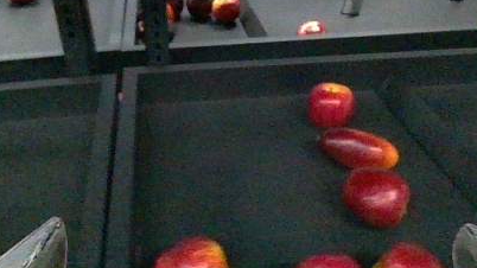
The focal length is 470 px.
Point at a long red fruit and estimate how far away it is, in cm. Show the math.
Position in the image: (358, 150)
Opposite edges: (322, 148), (395, 148)
Apparent span = 395 - 322 = 73 px
True span ≈ 11.6 cm
Depth = focal length · true span / apparent span = 470 · 11.6 / 73 = 74.7 cm
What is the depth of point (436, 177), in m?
0.757
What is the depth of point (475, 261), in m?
0.093
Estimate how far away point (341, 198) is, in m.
0.704
